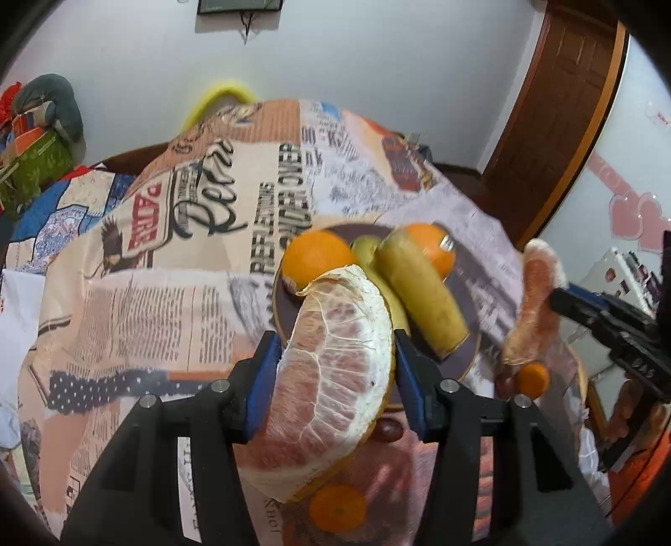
The Euclidean distance from the surface at (x=217, y=270) to the surface at (x=551, y=240) measures 147.0 cm.
When the surface at (x=428, y=352) and the surface at (x=506, y=97) are compared by camera distance, the farther is the surface at (x=506, y=97).
The depth of the surface at (x=551, y=240) is 99.8 cm.
The photo places the surface at (x=463, y=200) at a depth of 43.5 cm.
